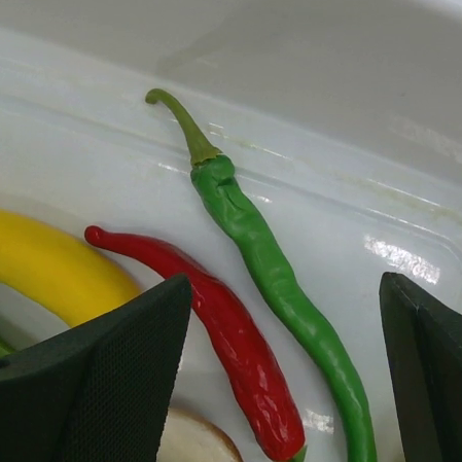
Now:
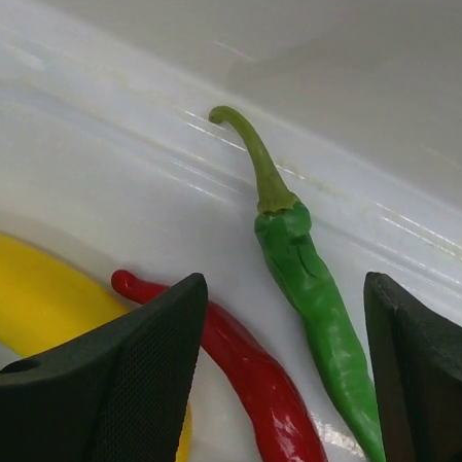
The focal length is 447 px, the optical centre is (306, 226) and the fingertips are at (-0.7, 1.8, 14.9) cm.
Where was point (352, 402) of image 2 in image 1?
[284, 304]
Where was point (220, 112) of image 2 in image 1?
[154, 94]
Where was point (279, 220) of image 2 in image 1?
[206, 168]
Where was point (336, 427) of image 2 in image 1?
[270, 321]
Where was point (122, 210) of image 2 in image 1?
[87, 180]
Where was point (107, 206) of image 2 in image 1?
[75, 178]
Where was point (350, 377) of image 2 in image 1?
[281, 286]
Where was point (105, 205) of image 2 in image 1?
[73, 177]
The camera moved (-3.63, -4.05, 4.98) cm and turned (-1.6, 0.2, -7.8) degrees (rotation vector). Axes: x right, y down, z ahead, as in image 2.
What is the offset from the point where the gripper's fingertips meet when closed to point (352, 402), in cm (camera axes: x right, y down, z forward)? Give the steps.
Same point in image 1: (284, 304)
Lens distortion: small
Corrected for the turn = (284, 304) rotated by (1.6, -0.2, 7.8) degrees = (273, 287)
Shift in y = 287 - 402 = -115 px
Pixels from centre = 287 - 226 = 61 px
Depth = (focal length · move down - pixels from centre · move ahead) / shift = (447 · (-4.05) - 61 · 4.98) / (-115) = (-1810.35 - 303.78) / (-115) = -2114.13 / (-115) = 18.4 cm
Right of the camera = (x - centre x) · depth / focal length = (352 - 306) · 18.4 / 447 = 1.9 cm
Down from the camera = (y - centre y) · depth / focal length = (402 - 226) · 18.4 / 447 = 7.2 cm
Offset = (right, down, depth) - fingertips = (1.9, 7.2, 18.4) - (-0.7, 1.8, 14.9) = (2.6, 5.4, 3.5) cm
Would closing now pinch that exact spot? no
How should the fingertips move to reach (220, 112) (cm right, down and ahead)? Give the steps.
Same point in image 1: (154, 94)
Lens distortion: small
Corrected for the turn = (154, 94) rotated by (1.6, -0.2, 7.8) degrees = (171, 60)
Shift in y = 60 - 112 = -52 px
Pixels from centre = 60 - 226 = -166 px
Depth = (focal length · move down - pixels from centre · move ahead) / shift = (447 · (-4.05) - (-166) · 4.98) / (-52) = (-1810.35 - (-826.68)) / (-52) = -983.67 / (-52) = 18.9 cm
Right of the camera = (x - centre x) · depth / focal length = (220 - 306) · 18.9 / 447 = -3.6 cm
Down from the camera = (y - centre y) · depth / focal length = (112 - 226) · 18.9 / 447 = -4.8 cm
Offset = (right, down, depth) - fingertips = (-3.6, -4.8, 18.9) - (-0.7, 1.8, 14.9) = (-2.9, -6.6, 4.0) cm
Would closing now pinch that exact spot? no
